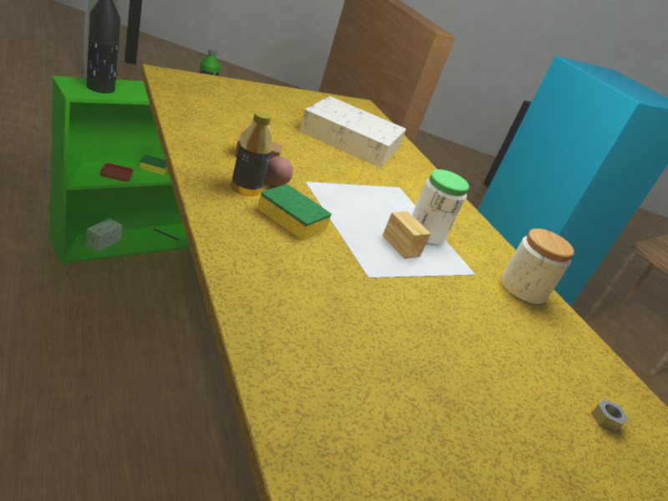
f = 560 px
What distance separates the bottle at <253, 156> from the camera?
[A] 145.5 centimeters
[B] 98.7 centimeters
[B] 98.7 centimeters
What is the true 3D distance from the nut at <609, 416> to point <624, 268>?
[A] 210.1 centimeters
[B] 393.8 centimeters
[A] 210.1 centimeters
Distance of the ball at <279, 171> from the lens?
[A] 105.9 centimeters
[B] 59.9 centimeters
[A] 105.9 centimeters
